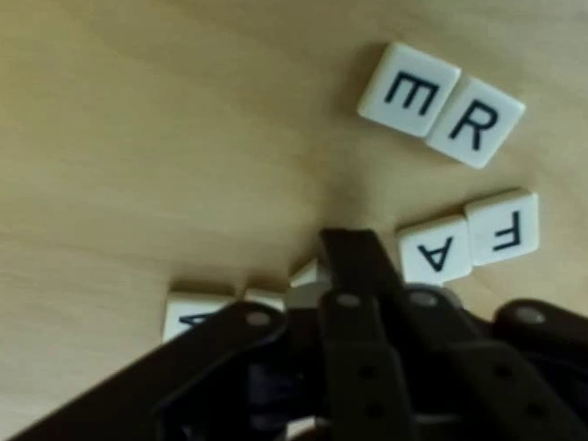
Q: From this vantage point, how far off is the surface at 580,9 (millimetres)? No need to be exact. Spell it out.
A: One hundred fifty-five millimetres.
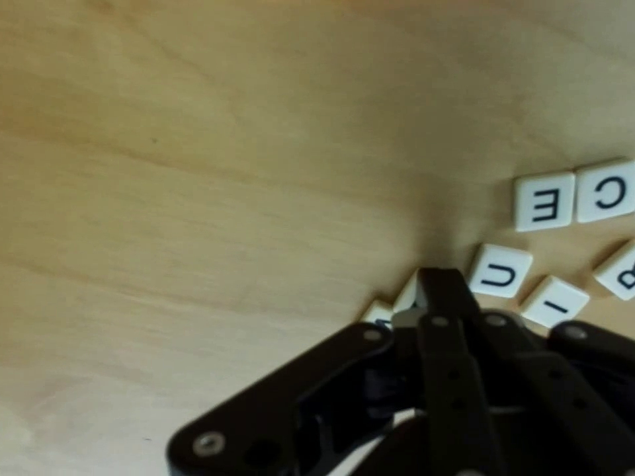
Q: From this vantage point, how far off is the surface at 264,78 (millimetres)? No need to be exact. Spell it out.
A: One hundred thirty-eight millimetres.
